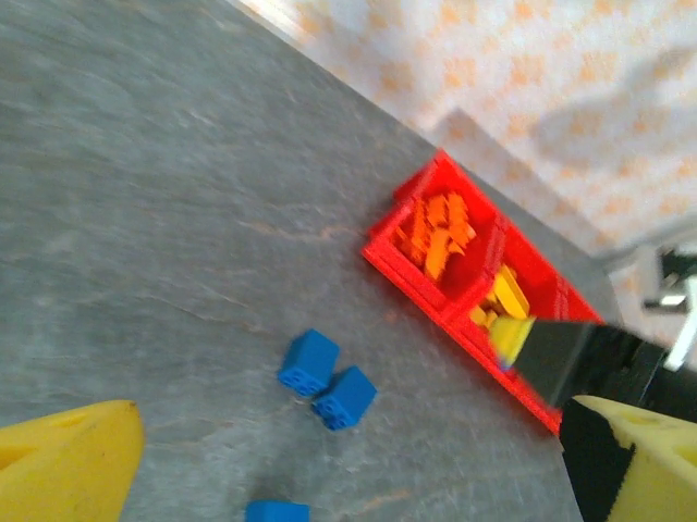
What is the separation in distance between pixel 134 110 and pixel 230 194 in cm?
11.2

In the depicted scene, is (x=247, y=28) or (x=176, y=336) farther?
(x=247, y=28)

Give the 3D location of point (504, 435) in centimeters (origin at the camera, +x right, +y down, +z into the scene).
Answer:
(18.3, 19.6, 48.1)

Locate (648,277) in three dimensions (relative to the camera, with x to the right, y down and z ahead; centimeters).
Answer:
(61.6, 3.2, 85.6)

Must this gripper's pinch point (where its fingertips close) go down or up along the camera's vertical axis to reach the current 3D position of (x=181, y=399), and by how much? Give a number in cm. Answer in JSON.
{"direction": "down", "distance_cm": 6.3}

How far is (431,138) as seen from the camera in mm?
713

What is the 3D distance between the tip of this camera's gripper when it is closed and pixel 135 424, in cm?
4.8

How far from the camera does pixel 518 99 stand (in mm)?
649

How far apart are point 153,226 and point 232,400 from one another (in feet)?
0.503

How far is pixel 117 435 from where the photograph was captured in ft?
0.289

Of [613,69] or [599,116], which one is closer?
[613,69]

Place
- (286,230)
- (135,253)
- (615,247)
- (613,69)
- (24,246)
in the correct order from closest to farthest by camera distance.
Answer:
(24,246) → (135,253) → (286,230) → (613,69) → (615,247)

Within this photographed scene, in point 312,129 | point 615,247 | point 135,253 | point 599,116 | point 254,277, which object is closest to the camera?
point 135,253

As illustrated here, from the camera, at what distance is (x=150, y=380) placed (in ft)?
0.970

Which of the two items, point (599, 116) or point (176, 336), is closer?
point (176, 336)

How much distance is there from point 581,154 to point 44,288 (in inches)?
30.38

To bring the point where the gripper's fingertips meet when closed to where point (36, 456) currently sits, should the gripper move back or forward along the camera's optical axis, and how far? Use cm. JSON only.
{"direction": "back", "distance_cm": 2.5}

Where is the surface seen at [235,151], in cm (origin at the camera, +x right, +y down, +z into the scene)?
(-10.9, -11.2, 43.5)

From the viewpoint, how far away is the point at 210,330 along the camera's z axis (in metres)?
0.337

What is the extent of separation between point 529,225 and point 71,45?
713 millimetres

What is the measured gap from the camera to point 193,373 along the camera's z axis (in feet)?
1.031

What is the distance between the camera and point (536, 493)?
1.541ft

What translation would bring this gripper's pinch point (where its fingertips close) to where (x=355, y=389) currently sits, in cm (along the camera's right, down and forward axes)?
(0.9, 7.1, 25.9)

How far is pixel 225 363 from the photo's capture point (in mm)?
332

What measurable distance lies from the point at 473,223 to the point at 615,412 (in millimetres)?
491

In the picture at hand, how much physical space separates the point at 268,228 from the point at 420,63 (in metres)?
0.373

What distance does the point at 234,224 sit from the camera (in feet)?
1.294
